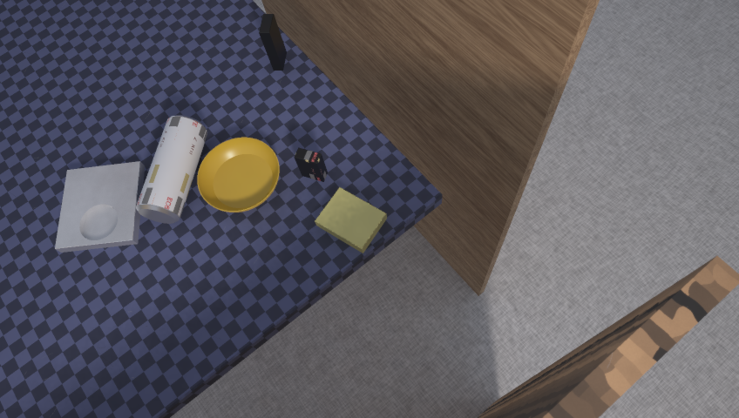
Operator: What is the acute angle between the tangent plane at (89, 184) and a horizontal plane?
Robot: Approximately 0 deg
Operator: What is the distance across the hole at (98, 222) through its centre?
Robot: Approximately 5.0cm
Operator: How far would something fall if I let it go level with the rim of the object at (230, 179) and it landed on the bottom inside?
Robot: Approximately 2.0cm
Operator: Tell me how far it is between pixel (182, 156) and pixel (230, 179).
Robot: Approximately 6.6cm
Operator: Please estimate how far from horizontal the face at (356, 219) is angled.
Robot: Approximately 0 deg
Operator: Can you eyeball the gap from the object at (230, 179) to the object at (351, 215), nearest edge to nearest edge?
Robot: Approximately 6.6cm
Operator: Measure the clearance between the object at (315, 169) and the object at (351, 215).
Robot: Approximately 2.7cm
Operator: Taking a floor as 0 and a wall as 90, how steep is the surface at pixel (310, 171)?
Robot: Approximately 90 deg
